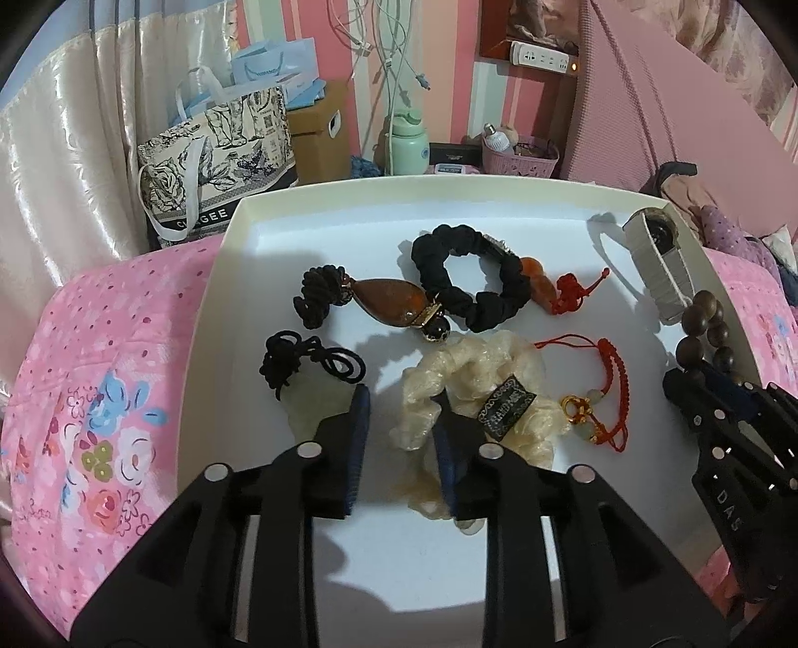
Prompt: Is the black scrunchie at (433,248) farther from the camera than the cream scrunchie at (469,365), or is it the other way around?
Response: the black scrunchie

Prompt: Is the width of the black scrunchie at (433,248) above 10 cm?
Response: No

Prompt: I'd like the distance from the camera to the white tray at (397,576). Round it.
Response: It's 9 cm away.

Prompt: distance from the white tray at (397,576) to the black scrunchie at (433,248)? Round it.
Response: I get 16 cm.

